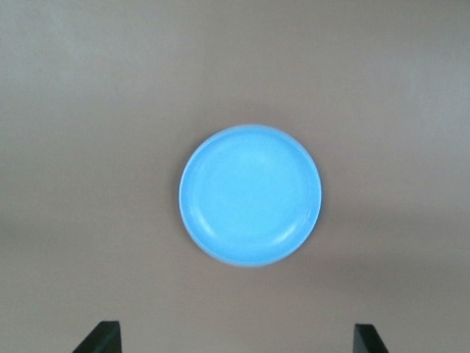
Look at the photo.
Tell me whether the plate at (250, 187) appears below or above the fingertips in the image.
Above
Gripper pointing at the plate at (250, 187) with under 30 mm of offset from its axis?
Yes
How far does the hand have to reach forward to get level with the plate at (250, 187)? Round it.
40 cm
